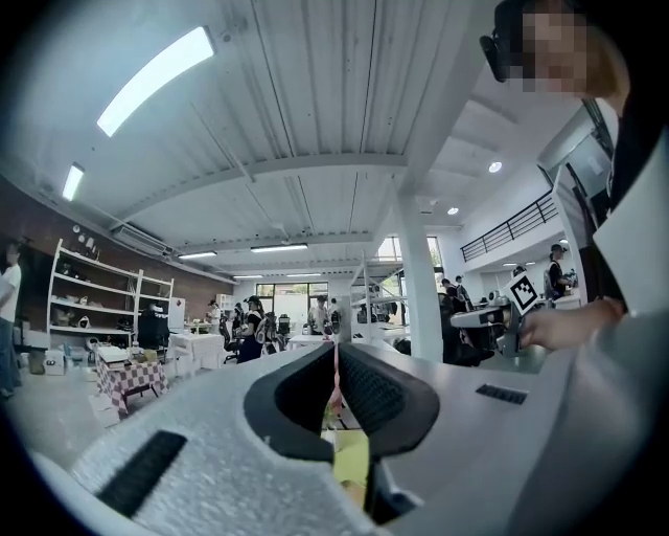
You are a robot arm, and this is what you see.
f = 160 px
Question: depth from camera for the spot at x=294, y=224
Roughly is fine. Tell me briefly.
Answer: Maybe 3.0 m.

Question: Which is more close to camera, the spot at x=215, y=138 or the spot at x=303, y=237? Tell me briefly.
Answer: The spot at x=215, y=138, I think.

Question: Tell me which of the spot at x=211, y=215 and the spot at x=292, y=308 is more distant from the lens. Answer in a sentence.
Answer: The spot at x=292, y=308 sits farther back.

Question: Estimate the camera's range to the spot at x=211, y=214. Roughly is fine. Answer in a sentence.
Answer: The depth is 2.4 m.

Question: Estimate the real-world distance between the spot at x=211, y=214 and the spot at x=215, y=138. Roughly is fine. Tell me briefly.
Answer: Straight line: 1.7 m.

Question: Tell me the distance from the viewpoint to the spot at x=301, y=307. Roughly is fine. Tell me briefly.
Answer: Approximately 4.6 m.

